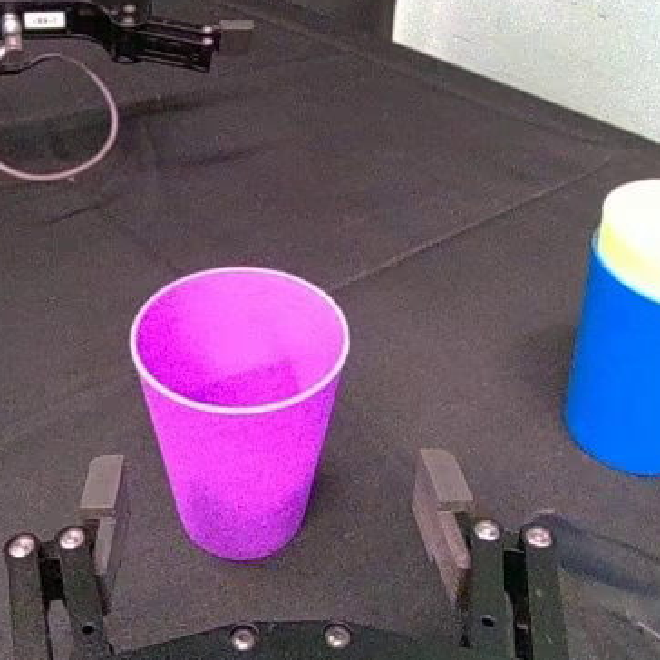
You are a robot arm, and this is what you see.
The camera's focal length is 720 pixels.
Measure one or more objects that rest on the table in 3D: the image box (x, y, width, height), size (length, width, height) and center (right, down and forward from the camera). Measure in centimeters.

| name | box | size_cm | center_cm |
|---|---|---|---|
| purple plastic cup | [131, 267, 219, 293] | [6.3, 6.2, 8.4] | [-2.8, 3.1, 23.3] |

